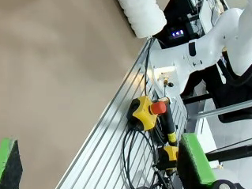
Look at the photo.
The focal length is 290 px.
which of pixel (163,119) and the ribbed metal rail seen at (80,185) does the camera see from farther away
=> That would be pixel (163,119).
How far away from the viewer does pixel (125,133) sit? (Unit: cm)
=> Its depth is about 82.1 cm.
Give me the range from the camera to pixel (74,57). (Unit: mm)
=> About 458 mm.
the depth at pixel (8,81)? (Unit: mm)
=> The camera is 332 mm from pixel (8,81).
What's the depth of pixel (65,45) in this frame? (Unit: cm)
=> I'd say 44.6 cm.
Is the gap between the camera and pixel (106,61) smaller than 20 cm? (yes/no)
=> no
